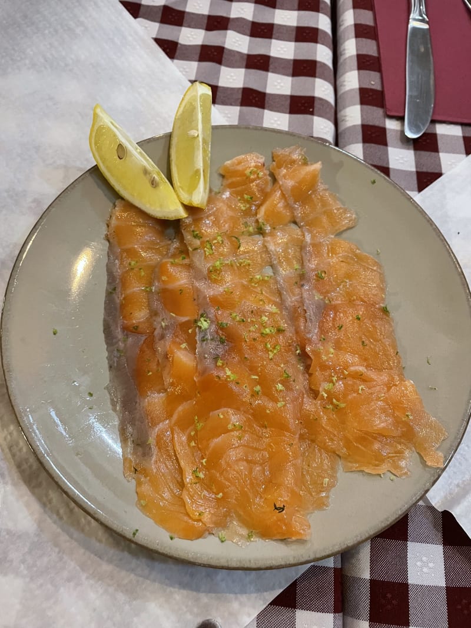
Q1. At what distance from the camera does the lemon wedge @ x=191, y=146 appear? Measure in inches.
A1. Approx. 14.0 in

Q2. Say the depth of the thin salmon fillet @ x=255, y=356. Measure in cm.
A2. Approx. 31.9 cm

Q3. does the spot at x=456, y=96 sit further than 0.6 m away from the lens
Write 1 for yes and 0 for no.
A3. 0

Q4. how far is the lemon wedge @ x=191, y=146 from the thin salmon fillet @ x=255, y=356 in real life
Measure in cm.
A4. Approx. 12.9 cm

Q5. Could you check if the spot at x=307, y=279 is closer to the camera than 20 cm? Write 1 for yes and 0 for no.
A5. 0

